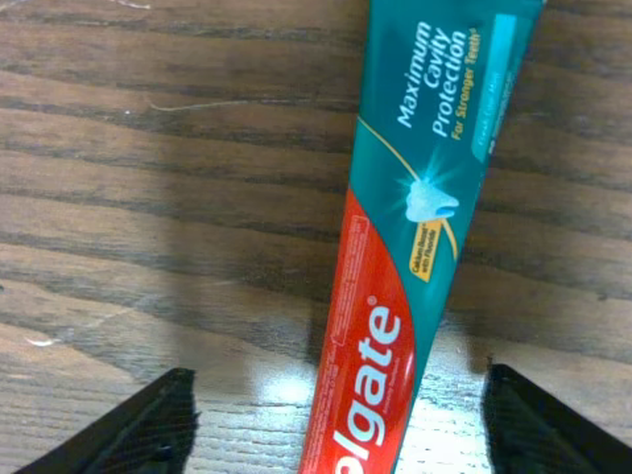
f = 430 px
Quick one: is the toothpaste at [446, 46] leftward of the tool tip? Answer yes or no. no
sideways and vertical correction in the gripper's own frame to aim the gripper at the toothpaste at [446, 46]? right by 22 millimeters, up by 69 millimeters
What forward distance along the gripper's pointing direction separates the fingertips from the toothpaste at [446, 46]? 16 millimeters
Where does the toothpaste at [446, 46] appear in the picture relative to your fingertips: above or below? above
